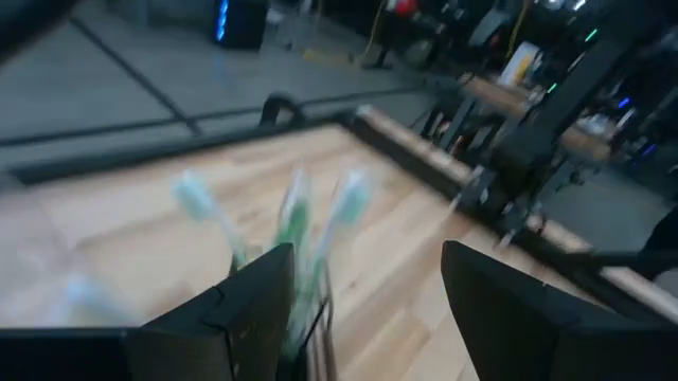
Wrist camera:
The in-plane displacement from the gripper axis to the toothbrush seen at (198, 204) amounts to 9.5cm left and 2.0cm down.
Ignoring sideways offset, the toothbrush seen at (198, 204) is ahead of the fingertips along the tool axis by 9.2cm.
